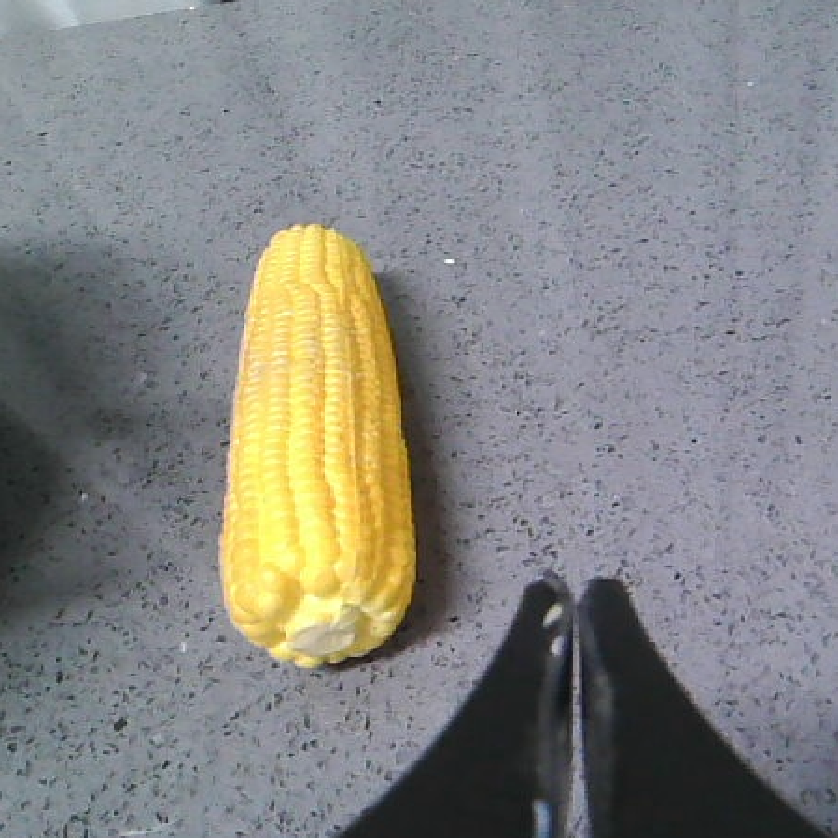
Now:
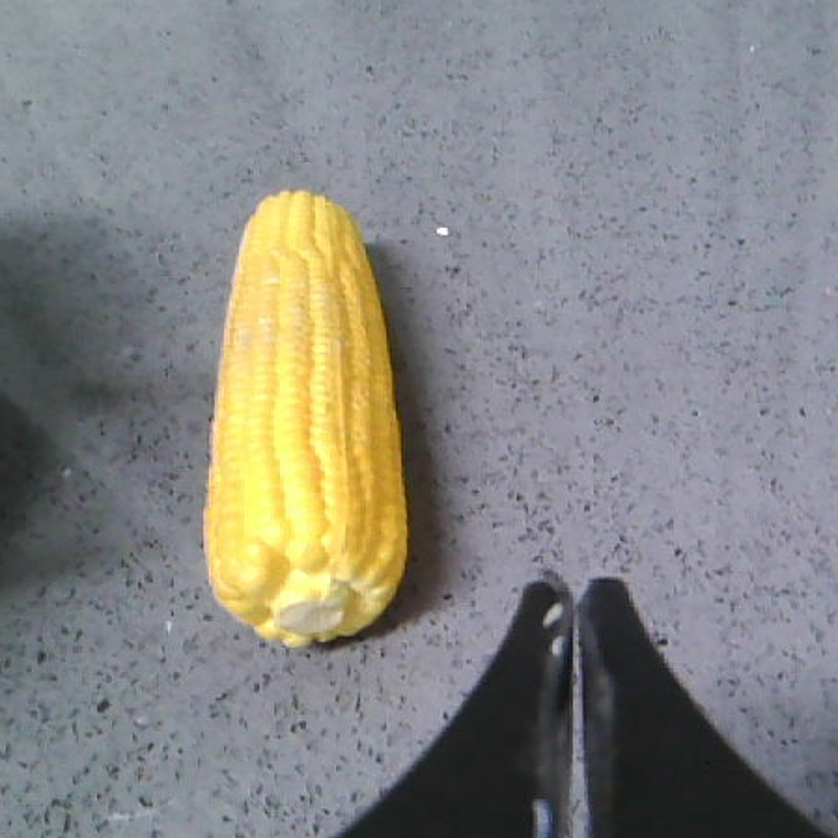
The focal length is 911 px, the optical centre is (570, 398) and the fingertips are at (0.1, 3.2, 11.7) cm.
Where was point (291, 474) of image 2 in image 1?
[304, 502]
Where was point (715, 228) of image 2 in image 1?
[714, 259]
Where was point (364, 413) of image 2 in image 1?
[375, 442]
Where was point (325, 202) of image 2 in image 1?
[336, 235]
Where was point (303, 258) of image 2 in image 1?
[315, 291]
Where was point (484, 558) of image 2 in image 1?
[489, 582]
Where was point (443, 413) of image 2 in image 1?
[449, 440]
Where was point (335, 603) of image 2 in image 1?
[346, 627]
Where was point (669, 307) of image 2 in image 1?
[669, 336]
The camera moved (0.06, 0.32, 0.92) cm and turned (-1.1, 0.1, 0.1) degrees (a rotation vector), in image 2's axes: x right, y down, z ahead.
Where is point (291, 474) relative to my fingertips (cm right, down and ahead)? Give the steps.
Match in image 1: (304, 502)
Lens distortion: small, but there's too little parallax to triangulate reliably
Depth by eye ≈ 22.6 cm
Right of the camera = (x - centre x) · depth / focal length = (291 - 570) · 22.6 / 911 = -6.9 cm
Down from the camera = (y - centre y) · depth / focal length = (474 - 398) · 22.6 / 911 = 1.9 cm
Offset = (right, down, depth) - fingertips = (-6.9, 1.9, 22.6) - (0.1, 3.2, 11.7) = (-7.0, -1.3, 10.9) cm
If I closed now, would that point be between the fingertips? no
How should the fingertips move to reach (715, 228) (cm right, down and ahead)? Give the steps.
Match in image 1: (714, 259)
Lens distortion: small
Corrected for the turn = (714, 259) rotated by (1.1, -0.1, -0.1) degrees = (713, 241)
Parallax in y = 241 - 228 = 13 px
Pixels from centre = 241 - 398 = -157 px
Depth = (focal length · move down - pixels from centre · move ahead) / parallax = (911 · 0.32 - (-157) · 0.92) / 13 = (291.52 - (-144.44)) / 13 = 435.96 / 13 = 33.5 cm
Right of the camera = (x - centre x) · depth / focal length = (715 - 570) · 33.5 / 911 = 5.3 cm
Down from the camera = (y - centre y) · depth / focal length = (228 - 398) · 33.5 / 911 = -6.3 cm
Offset = (right, down, depth) - fingertips = (5.3, -6.3, 33.5) - (0.1, 3.2, 11.7) = (5.2, -9.5, 21.8) cm
If I closed now, would that point be between the fingertips? no
